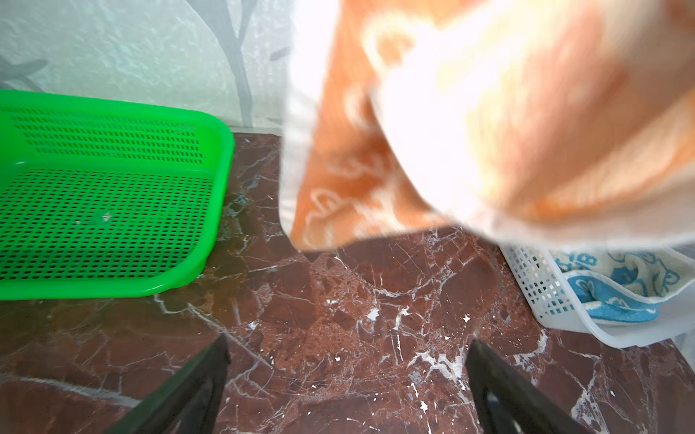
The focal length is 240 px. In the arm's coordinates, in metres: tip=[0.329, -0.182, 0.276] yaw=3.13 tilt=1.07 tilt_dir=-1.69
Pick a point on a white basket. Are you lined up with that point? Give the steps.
White basket: at (558, 309)
Where the gripper would land if lowered vertically: (301, 382)
Gap right in the picture ≈ 0.368 m
Gap up in the picture ≈ 0.083 m
Picture right, in the arm's axes = (cos(yaw), sin(yaw)) = (cos(3.13), sin(3.13)) = (-1.000, 0.012)
Picture up, in the arm's axes = (-sin(yaw), cos(yaw)) = (-0.012, -1.000)
Move = gap right · picture right + gap up · picture up = 0.368 · (-1.000, 0.012) + 0.083 · (-0.012, -1.000) = (-0.369, -0.079) m
Goal = tip + move = (0.329, -0.182) + (-0.369, -0.079) = (-0.040, -0.261) m
Distance to move = √((-0.369)² + (-0.079)²) = 0.377 m
Lined up (within 0.02 m)? 0.377 ≥ 0.02, so no
